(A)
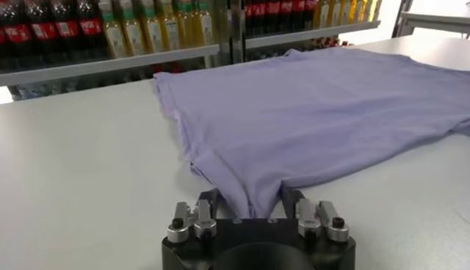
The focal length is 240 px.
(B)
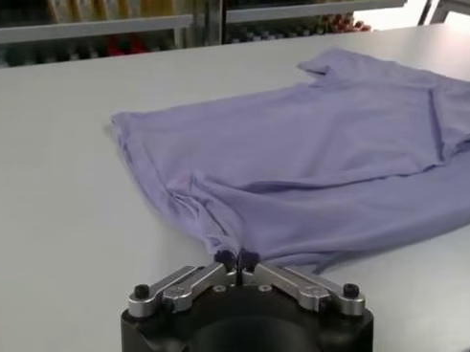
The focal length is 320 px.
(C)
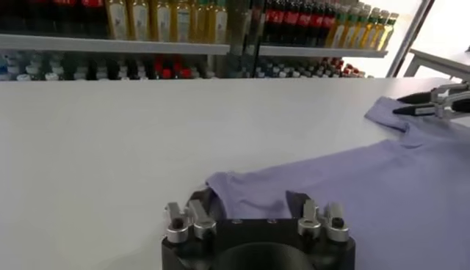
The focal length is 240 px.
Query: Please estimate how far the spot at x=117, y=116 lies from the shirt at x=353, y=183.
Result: about 0.310 m
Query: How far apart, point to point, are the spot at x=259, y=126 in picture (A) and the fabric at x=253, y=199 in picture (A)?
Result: about 0.112 m
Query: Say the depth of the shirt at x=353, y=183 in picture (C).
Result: about 0.282 m
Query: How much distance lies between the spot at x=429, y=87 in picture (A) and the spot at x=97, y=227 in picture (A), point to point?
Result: about 0.529 m
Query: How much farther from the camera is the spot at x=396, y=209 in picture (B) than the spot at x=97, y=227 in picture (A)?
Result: 0.103 m
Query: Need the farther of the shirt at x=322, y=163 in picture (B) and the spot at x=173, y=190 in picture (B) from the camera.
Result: the shirt at x=322, y=163 in picture (B)
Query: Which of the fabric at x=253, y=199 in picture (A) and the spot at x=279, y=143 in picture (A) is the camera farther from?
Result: the spot at x=279, y=143 in picture (A)
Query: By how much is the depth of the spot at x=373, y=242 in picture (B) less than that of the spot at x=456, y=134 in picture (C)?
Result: 0.163 m
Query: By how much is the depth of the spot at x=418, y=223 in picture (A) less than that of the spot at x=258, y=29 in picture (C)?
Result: 0.693 m
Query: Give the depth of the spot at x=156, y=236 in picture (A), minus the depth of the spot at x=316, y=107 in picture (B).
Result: -0.260 m
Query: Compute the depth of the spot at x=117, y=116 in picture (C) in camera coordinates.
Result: about 0.322 m
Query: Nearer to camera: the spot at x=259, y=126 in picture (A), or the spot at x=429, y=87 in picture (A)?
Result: the spot at x=259, y=126 in picture (A)
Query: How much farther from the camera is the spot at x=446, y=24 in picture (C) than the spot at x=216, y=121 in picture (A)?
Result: 1.739 m
